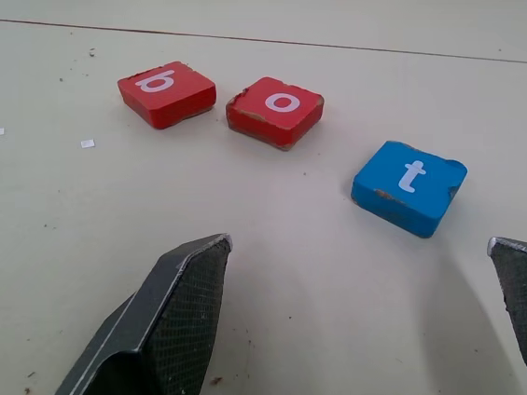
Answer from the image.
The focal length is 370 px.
<question>How wide is the red block at 169,93, for grasping purposes, in centimeters?</question>
<answer>roughly 3.7 cm</answer>
<question>For my lab report, what is the width of the blue block at 407,185, in centimeters?</question>
<answer>roughly 3.2 cm</answer>
<question>The blue block at 407,185 is how far from the camera, in centimeters?</question>
<answer>roughly 12.9 cm</answer>
